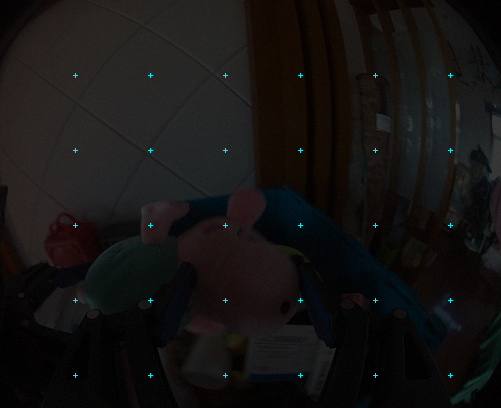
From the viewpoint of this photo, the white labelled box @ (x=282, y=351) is 0.167 meters away.
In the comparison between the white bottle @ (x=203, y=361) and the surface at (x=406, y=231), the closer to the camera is the white bottle @ (x=203, y=361).
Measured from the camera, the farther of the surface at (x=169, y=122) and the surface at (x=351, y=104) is the surface at (x=351, y=104).
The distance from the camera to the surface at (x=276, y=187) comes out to 0.797 meters.
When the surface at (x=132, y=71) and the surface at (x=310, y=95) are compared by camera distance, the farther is the surface at (x=310, y=95).
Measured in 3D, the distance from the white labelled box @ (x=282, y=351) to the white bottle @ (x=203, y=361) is 0.083 meters.
